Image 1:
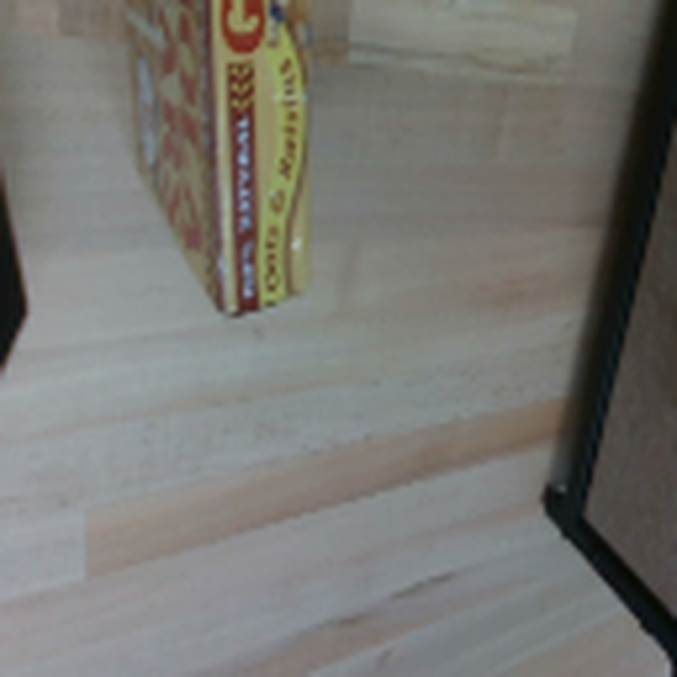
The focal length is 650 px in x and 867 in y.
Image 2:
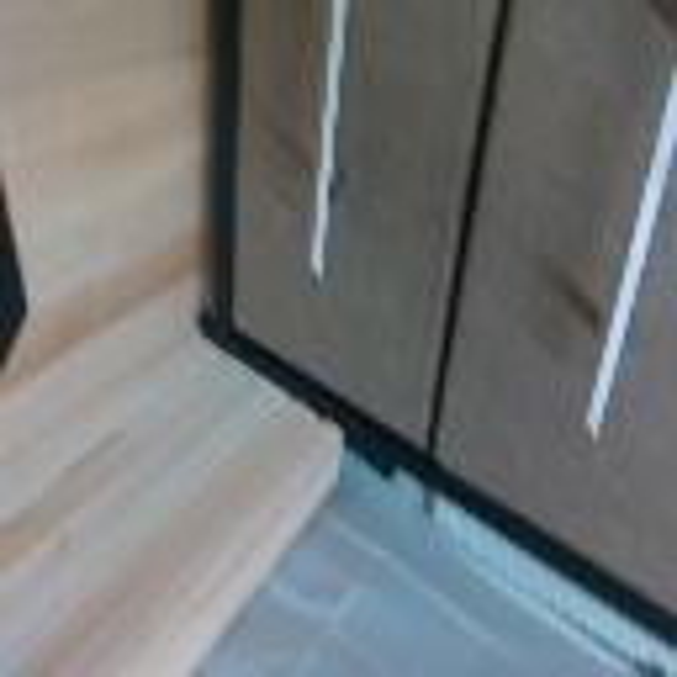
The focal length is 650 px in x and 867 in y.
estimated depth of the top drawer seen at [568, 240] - 40.8 cm
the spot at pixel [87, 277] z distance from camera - 49.5 cm
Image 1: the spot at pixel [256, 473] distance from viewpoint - 44.8 cm
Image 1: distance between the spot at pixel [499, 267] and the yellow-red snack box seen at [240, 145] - 28.2 cm
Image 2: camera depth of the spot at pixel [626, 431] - 42.6 cm
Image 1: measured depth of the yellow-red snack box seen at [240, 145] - 24.2 cm
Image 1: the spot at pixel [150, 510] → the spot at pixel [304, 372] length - 11.9 cm
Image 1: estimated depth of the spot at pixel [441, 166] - 43.5 cm
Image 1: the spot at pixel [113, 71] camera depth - 34.1 cm
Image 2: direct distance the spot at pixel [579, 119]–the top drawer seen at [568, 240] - 5.5 cm
